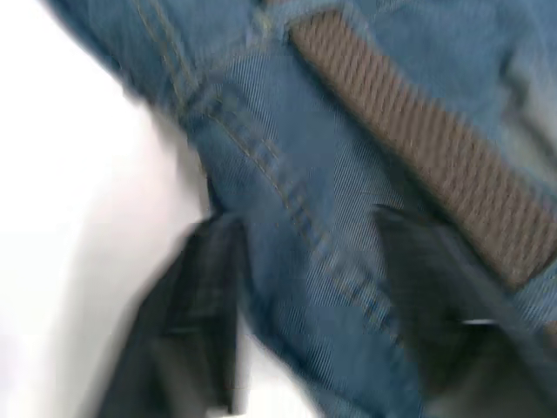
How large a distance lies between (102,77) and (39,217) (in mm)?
69

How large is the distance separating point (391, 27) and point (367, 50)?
2.7cm

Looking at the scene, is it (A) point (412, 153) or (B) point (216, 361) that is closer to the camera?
(B) point (216, 361)

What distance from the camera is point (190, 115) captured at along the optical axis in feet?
0.433

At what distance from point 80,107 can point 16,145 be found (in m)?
0.031

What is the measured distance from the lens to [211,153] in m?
0.130

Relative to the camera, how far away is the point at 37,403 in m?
0.118

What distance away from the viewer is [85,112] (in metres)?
0.153

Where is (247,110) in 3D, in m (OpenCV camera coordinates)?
(-0.011, -0.035, 0.127)

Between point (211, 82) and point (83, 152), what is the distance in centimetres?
6.9

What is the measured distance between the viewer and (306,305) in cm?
12.3

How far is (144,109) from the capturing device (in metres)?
0.156

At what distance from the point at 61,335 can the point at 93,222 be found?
0.144 feet

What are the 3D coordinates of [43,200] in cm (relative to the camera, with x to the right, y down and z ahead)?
(-9.6, -0.1, 13.9)

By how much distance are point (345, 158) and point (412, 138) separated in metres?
0.025

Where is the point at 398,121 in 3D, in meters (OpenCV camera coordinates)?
(0.045, -0.031, 0.127)

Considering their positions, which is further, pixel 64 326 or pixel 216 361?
pixel 64 326

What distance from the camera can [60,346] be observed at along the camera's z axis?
0.124 m

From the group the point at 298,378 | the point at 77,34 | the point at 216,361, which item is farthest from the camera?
the point at 77,34

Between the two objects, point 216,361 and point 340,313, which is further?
point 340,313

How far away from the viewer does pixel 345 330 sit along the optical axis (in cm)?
12.1

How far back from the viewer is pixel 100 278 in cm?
13.3

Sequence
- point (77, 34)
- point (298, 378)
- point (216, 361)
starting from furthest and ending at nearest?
1. point (77, 34)
2. point (298, 378)
3. point (216, 361)
